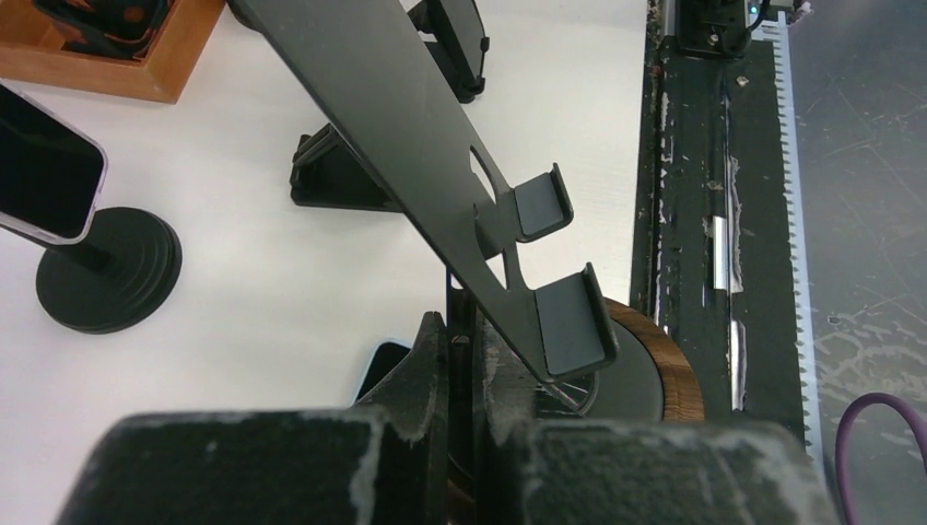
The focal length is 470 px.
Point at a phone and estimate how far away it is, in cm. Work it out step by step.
Position in the image: (53, 161)
Opposite edges: (53, 114), (53, 243)
Span in the image = 243 − 114 = 129 px
Physical span ≈ 8.0 cm
Depth = focal length × physical span ÷ span in the image = 470 × 8.0 ÷ 129 = 29.1 cm
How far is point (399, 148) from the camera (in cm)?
6.9
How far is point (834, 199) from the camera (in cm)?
42.5
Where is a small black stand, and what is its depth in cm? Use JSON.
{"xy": [107, 278], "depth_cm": 38.6}
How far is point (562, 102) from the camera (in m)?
0.468
